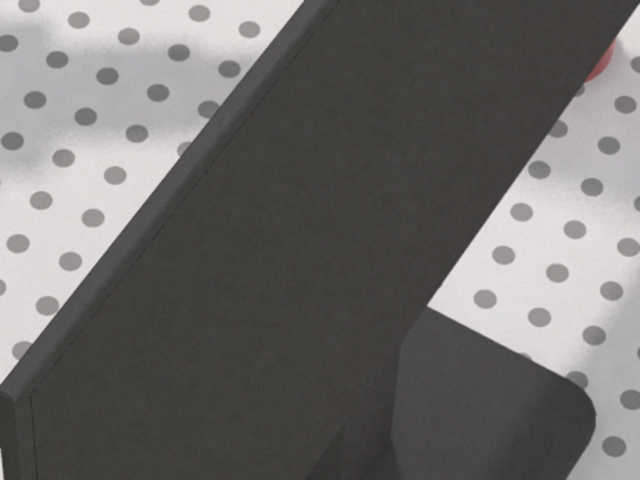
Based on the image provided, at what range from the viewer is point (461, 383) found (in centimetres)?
161.1

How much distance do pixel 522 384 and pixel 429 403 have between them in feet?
0.171

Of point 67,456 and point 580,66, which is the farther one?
point 580,66

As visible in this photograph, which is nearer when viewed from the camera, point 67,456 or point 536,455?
point 67,456

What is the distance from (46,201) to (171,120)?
90 millimetres

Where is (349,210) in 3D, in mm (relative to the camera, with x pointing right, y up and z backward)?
(13, 13, -1279)

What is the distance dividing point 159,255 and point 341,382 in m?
0.334

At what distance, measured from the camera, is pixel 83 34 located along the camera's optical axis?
68.83 inches

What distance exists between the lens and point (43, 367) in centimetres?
102.9

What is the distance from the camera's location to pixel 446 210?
1.431m

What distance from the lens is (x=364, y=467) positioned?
1572 millimetres

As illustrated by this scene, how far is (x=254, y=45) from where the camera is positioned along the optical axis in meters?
1.748

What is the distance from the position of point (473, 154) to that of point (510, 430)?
222 mm

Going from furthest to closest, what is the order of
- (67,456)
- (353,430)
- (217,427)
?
(353,430) → (217,427) → (67,456)

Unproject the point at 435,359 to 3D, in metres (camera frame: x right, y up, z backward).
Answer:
(0.062, -0.064, -1.619)

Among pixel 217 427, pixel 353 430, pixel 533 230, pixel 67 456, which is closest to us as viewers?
pixel 67 456

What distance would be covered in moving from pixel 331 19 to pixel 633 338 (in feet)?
1.815

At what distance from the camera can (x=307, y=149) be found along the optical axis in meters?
1.184

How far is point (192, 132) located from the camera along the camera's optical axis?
67.37 inches

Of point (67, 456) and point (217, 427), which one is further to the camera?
point (217, 427)

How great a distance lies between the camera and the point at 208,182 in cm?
109.4

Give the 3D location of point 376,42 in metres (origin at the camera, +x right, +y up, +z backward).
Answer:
(0.023, 0.079, -1.200)

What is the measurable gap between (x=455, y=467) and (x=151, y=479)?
40.4 cm
